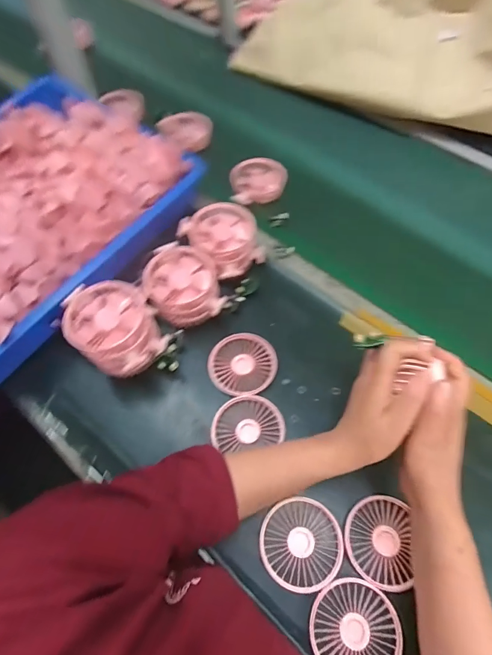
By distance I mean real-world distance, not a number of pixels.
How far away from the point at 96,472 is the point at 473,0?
108.1cm

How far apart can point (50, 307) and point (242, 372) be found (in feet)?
0.894

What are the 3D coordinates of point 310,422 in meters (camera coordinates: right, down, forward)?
(0.082, 0.121, 0.465)

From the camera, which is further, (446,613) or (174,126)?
(174,126)

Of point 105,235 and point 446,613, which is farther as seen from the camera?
point 105,235

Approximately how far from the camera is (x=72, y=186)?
1.622 feet

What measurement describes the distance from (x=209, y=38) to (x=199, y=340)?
2.696ft

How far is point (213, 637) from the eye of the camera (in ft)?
0.748

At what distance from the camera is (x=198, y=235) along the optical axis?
525mm

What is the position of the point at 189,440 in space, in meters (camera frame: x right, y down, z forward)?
(-0.072, 0.144, 0.468)

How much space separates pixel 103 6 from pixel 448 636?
4.534ft

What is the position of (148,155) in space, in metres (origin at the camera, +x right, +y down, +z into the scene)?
(-0.146, -0.259, 0.553)

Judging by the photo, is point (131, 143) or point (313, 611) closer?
point (313, 611)

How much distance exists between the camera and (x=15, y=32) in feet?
3.718

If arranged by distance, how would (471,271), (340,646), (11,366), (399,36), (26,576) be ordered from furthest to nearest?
(399,36) → (471,271) → (11,366) → (340,646) → (26,576)

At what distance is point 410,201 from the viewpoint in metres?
0.667

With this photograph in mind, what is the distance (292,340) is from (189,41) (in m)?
0.821

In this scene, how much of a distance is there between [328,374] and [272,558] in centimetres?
23.0

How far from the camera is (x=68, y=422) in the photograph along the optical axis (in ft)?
1.527

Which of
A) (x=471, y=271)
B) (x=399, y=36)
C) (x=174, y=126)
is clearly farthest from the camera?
(x=399, y=36)

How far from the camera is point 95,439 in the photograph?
0.463m

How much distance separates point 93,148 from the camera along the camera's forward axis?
51.8cm

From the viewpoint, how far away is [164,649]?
19.4 centimetres
